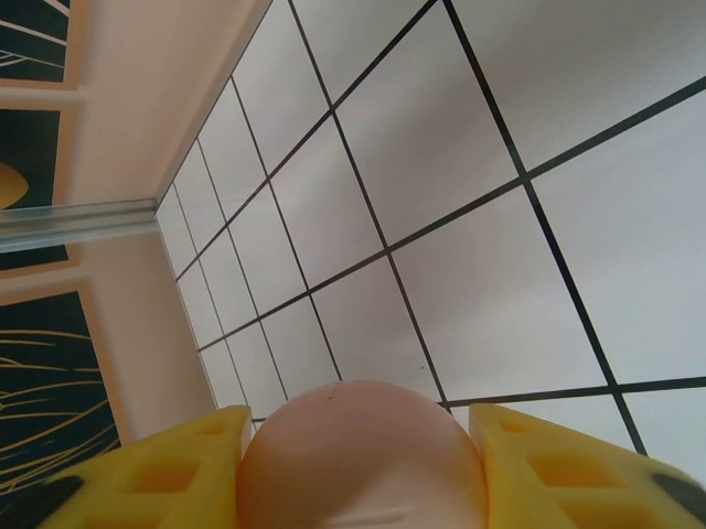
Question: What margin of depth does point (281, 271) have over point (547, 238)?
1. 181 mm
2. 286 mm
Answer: 1.

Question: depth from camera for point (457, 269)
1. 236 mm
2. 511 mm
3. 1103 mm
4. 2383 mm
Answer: 1.

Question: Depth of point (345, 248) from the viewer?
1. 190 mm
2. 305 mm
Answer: 2.

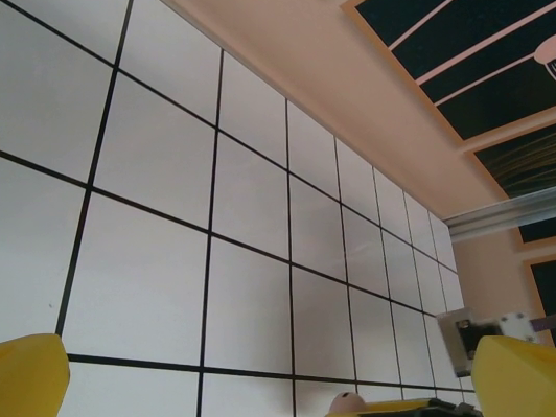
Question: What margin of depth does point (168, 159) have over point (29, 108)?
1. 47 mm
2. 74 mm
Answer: 2.

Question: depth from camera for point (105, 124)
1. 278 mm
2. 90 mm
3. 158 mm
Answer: 1.

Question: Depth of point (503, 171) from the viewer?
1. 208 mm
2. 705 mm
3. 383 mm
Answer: 2.

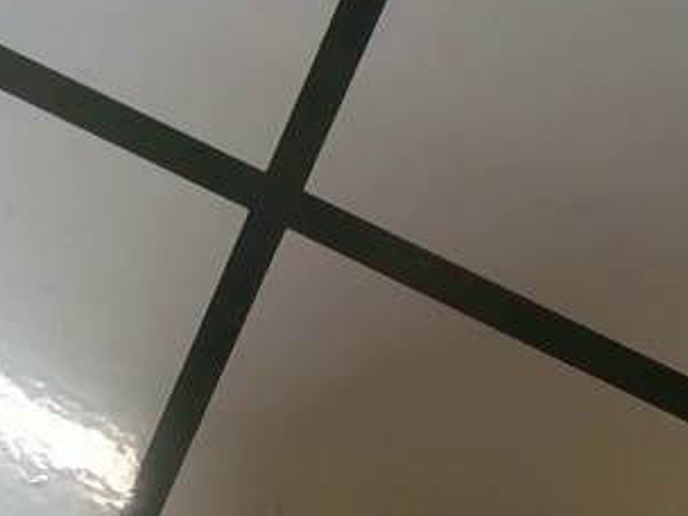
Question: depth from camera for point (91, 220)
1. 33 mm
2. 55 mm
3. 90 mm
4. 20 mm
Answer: 3.

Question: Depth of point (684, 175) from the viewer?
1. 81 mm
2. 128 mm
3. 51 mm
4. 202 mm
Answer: 1.

